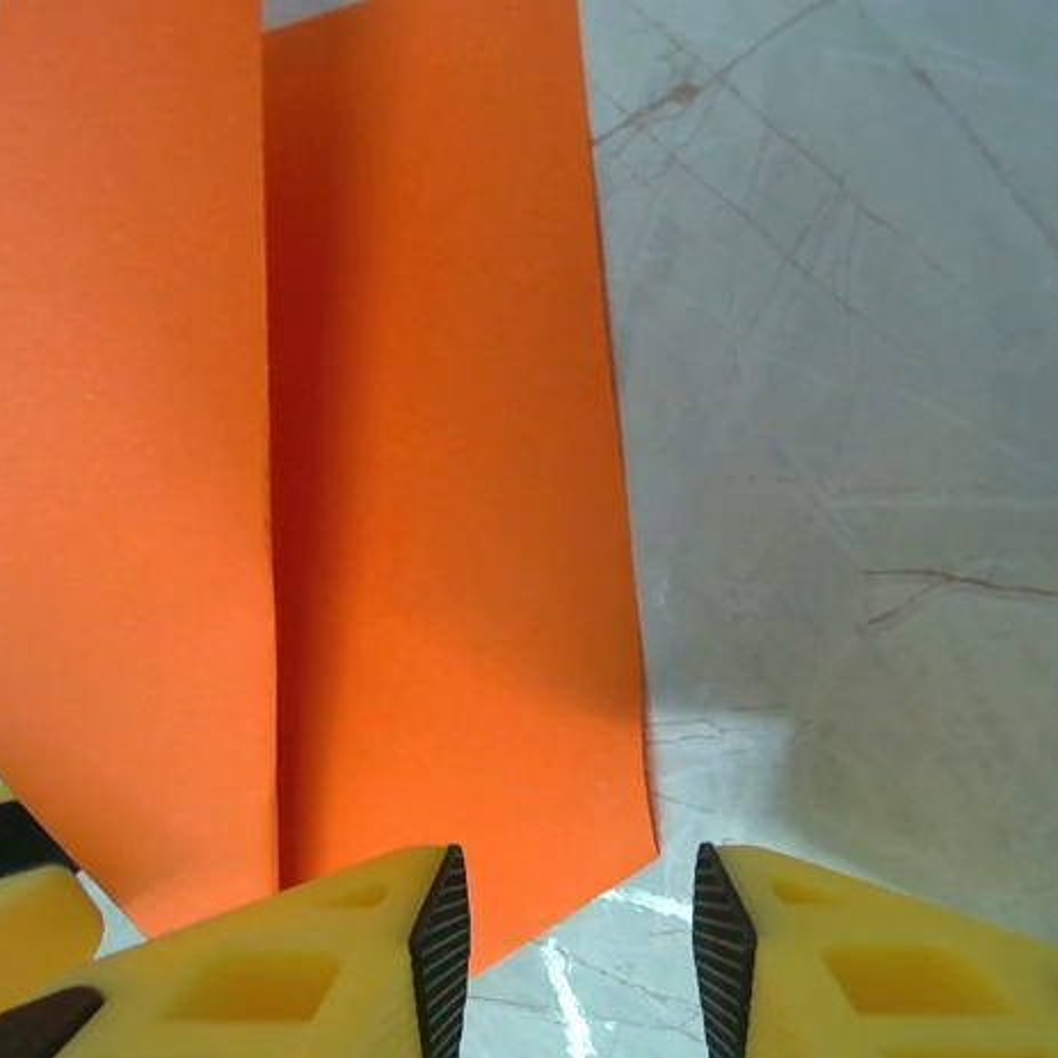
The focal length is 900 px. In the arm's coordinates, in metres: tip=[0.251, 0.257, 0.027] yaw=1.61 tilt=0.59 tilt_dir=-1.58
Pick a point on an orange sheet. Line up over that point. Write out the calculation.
Orange sheet: pixel (442, 378)
Spot straight below the gripper: (668, 788)
Error right in the image ~ -0.027 m
Error up in the image ~ 0.047 m
Image right, in the arm's axes = (cos(yaw), sin(yaw)) = (cos(1.61), sin(1.61)) = (-0.039, 0.999)
Image up, in the arm's axes = (-sin(yaw), cos(yaw)) = (-0.999, -0.039)
Move = error right * image right + error up * image up = -0.027 * (-0.039, 0.999) + 0.047 * (-0.999, -0.039) = (-0.046, -0.029) m
Target = tip + move = (0.251, 0.257) + (-0.046, -0.029) = (0.205, 0.228) m
Length of the move = sqrt((-0.046)**2 + (-0.029)**2) = 0.054 m
Lined up to begin with (within 0.02 m)? 0.054 >= 0.02, so no
